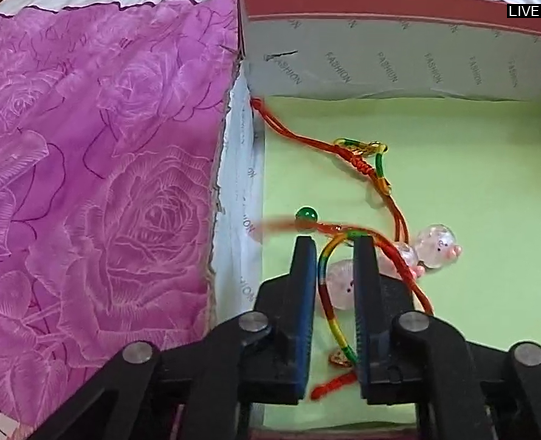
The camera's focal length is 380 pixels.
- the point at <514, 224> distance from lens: 15.9 cm
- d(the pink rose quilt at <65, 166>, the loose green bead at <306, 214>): 13.6 cm
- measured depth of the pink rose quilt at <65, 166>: 18.7 cm
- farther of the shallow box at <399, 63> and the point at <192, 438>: the shallow box at <399, 63>
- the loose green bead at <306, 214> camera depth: 16.9 cm
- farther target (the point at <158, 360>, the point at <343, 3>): the point at <343, 3>
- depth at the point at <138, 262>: 15.6 cm
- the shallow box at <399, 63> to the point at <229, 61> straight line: 12.4 cm
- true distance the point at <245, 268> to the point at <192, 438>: 9.9 cm
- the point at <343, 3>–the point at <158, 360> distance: 15.4 cm
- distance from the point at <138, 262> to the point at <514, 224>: 17.9 cm
